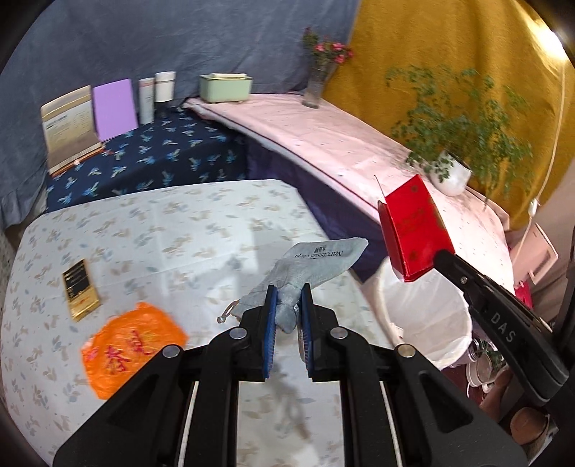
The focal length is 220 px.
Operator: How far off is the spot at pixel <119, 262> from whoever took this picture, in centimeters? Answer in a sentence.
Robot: The distance from the camera to the spot at pixel <119, 262> is 26.6 cm.
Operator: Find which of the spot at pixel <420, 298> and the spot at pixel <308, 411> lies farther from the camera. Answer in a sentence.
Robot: Between the spot at pixel <420, 298> and the spot at pixel <308, 411>, the object deeper in the scene is the spot at pixel <420, 298>.
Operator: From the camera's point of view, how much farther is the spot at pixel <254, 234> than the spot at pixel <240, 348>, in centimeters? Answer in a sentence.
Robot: Behind the spot at pixel <240, 348>, at a greater camera distance, sits the spot at pixel <254, 234>, by 29.7 cm.
